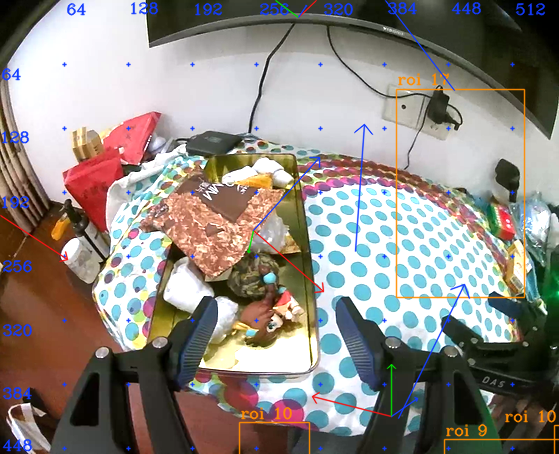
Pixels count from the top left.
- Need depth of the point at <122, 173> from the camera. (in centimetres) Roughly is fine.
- about 36 centimeters
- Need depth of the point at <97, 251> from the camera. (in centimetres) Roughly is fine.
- about 41 centimeters
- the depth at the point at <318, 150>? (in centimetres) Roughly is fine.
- about 48 centimeters
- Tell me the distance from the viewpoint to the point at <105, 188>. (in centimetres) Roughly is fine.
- about 35 centimeters
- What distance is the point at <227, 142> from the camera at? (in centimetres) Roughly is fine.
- about 46 centimeters
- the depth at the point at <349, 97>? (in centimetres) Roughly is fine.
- about 37 centimeters
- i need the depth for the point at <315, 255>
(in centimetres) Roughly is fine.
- about 29 centimeters
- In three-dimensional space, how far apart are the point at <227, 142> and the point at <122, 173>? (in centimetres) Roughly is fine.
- about 25 centimeters
